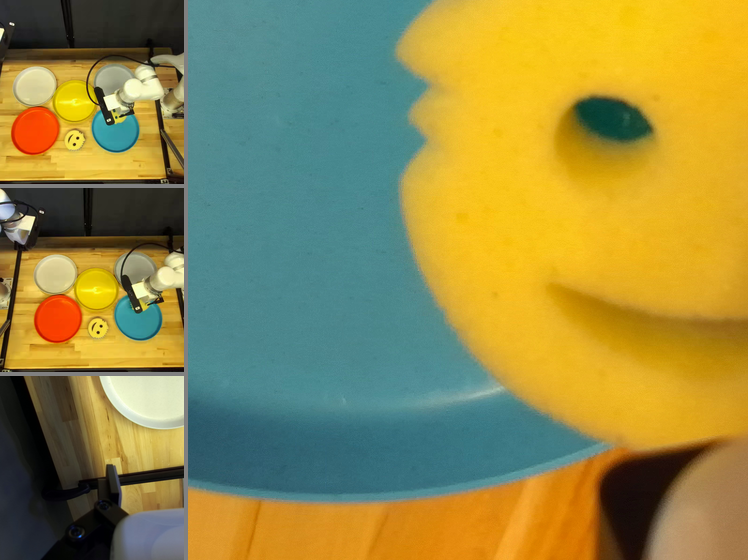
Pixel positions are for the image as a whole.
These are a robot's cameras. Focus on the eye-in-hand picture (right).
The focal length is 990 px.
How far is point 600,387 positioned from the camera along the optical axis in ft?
0.552

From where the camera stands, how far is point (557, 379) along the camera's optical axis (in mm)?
169

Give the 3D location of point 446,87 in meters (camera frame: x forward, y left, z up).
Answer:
(0.149, 0.003, 0.029)

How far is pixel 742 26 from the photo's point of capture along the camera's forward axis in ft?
0.452

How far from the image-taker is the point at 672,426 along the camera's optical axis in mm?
169

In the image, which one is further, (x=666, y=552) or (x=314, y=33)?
(x=314, y=33)

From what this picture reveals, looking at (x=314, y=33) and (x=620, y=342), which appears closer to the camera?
(x=620, y=342)

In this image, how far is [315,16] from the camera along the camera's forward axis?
203mm

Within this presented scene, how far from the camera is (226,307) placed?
23.5cm

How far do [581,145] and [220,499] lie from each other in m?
0.161

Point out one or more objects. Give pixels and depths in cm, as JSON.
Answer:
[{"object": "smiley sponge", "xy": [691, 198], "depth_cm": 15.1}]

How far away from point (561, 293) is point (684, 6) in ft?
0.168

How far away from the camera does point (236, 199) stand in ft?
0.730

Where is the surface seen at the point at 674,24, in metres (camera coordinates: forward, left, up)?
(0.139, -0.030, 0.037)

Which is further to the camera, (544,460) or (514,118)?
(544,460)

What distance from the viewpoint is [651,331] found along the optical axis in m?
0.167

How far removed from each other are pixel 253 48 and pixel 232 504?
0.127 meters
